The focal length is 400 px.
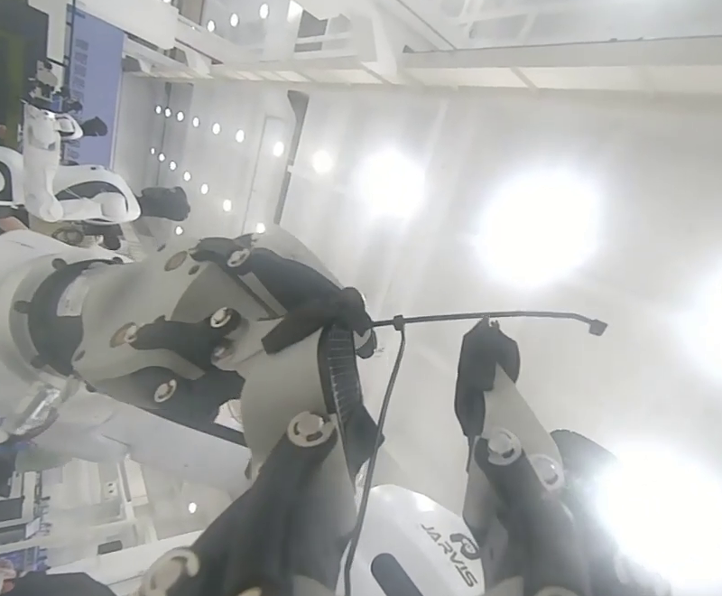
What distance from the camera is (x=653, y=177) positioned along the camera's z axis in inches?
82.87

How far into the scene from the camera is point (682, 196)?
6.472 feet

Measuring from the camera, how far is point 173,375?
169 mm

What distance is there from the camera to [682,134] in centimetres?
203.1

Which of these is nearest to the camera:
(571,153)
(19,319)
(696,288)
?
(19,319)

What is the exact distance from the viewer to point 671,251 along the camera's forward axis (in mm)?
1939

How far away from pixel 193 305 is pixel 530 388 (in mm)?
2721

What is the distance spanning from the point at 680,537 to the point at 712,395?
2.309ft

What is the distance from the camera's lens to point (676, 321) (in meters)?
1.842

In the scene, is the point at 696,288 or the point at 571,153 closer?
the point at 696,288

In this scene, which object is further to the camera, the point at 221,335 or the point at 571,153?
the point at 571,153

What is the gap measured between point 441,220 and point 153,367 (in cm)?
327.6

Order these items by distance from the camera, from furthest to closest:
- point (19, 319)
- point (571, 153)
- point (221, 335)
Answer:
point (571, 153) → point (19, 319) → point (221, 335)

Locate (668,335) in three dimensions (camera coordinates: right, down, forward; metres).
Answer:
(1.596, 0.197, 1.861)

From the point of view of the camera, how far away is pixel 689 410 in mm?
1747

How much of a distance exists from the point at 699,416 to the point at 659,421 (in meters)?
0.184

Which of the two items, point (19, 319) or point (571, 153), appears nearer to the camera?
point (19, 319)

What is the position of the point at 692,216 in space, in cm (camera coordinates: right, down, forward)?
(171.0, -41.2, 190.7)

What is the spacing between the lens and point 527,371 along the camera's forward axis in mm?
2543

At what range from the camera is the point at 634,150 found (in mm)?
2228

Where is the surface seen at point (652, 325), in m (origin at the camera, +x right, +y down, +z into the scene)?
(1.566, 0.152, 1.939)

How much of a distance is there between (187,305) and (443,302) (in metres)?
3.082

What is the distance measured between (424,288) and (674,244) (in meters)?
1.806
